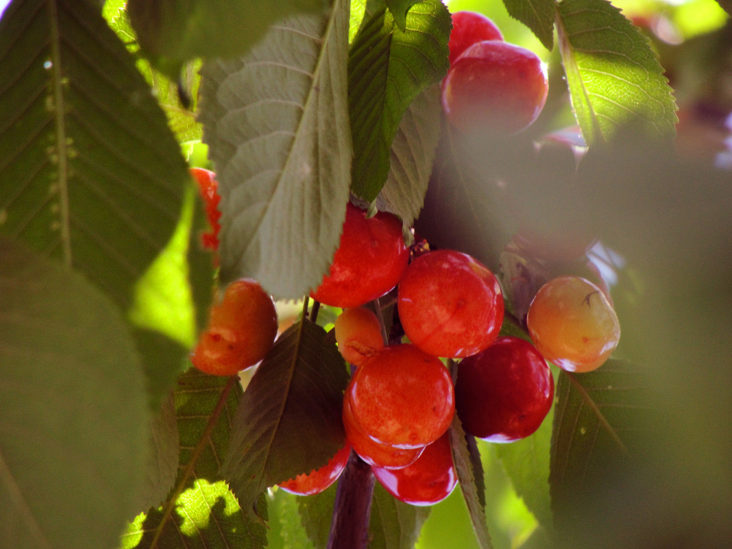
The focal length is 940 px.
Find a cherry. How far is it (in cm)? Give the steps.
Pixel: (494, 88)
Edges: (442, 105), (546, 72)
Size in pixels = sqrt((546 - 442)^2 + (105 - 72)^2) = 109 px
Actual size: about 2.3 cm
Depth = focal length * actual size / size in pixels = 940 * 2.3 / 109 = 19.8 cm
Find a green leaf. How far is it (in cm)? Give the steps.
Pixel: (288, 413)
Edges: (245, 504), (324, 330)
Size in pixels = sqrt((324 - 245)^2 + (504 - 330)^2) = 191 px
Actual size: about 3.8 cm
Depth = focal length * actual size / size in pixels = 940 * 3.8 / 191 = 18.7 cm
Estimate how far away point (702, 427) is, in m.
0.19
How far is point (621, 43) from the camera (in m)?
0.20
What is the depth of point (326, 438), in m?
0.18
